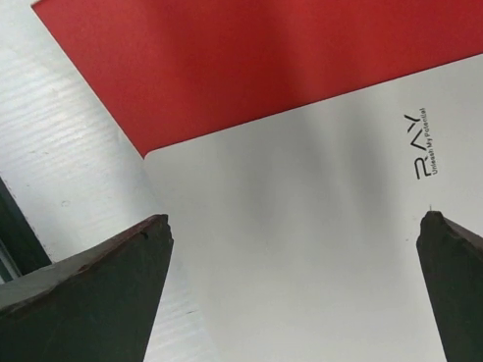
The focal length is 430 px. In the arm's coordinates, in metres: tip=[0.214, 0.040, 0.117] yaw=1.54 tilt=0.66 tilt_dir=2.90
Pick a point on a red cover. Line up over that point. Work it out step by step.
Red cover: at (217, 32)
Where the gripper would land: (268, 167)
Error right in the image ≈ -0.025 m
Error up in the image ≈ 0.072 m
Image right, in the arm's axes = (cos(yaw), sin(yaw)) = (cos(1.54), sin(1.54)) = (0.031, 1.000)
Image up, in the arm's axes = (-sin(yaw), cos(yaw)) = (-1.000, 0.031)
Move = error right × image right + error up × image up = -0.025 × (0.031, 1.000) + 0.072 × (-1.000, 0.031) = (-0.073, -0.023) m
Target = tip + move = (0.214, 0.040) + (-0.073, -0.023) = (0.141, 0.017) m
Distance to move = √((-0.073)² + (-0.023)²) = 0.077 m
Already lined up (within 0.02 m)? 0.077 ≥ 0.02, so no
